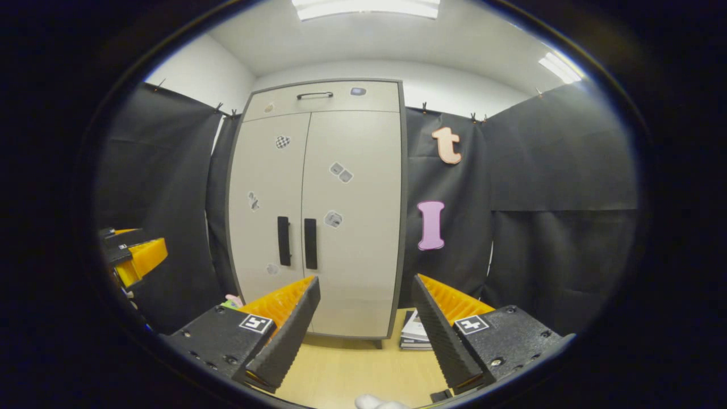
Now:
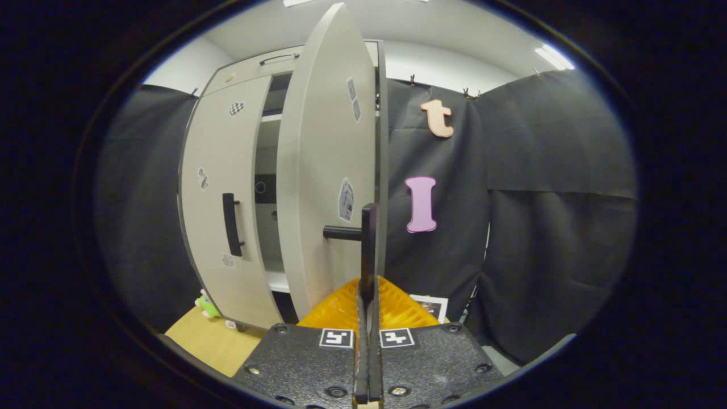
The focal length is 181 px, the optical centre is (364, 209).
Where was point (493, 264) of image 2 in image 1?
[495, 278]
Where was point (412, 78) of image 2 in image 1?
[424, 106]
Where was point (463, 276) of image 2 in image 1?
[468, 289]
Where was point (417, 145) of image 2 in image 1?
[428, 172]
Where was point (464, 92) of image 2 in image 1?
[472, 117]
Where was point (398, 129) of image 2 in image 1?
[412, 157]
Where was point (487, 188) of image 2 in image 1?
[491, 209]
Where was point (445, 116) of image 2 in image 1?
[454, 143]
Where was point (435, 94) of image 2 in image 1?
[445, 121]
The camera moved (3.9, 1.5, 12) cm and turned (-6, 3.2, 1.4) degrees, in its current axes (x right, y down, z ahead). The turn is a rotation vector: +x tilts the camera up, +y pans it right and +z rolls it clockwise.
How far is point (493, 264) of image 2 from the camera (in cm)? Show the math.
Match in image 1: (495, 278)
Lens distortion: too large to triangulate
Estimated depth ≈ 84.1 cm
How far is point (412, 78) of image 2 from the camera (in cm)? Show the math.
Match in image 1: (424, 106)
Lens distortion: too large to triangulate
Estimated depth ≈ 80.5 cm
